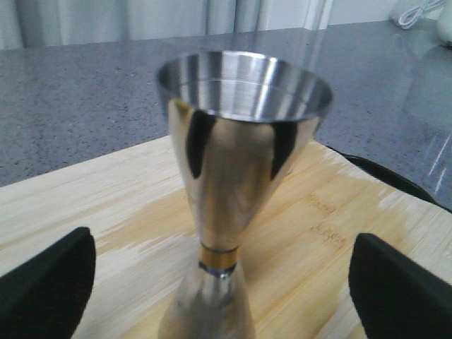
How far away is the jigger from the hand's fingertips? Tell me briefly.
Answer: Measured at the fingertips, my distance to the jigger is 0.048 meters.
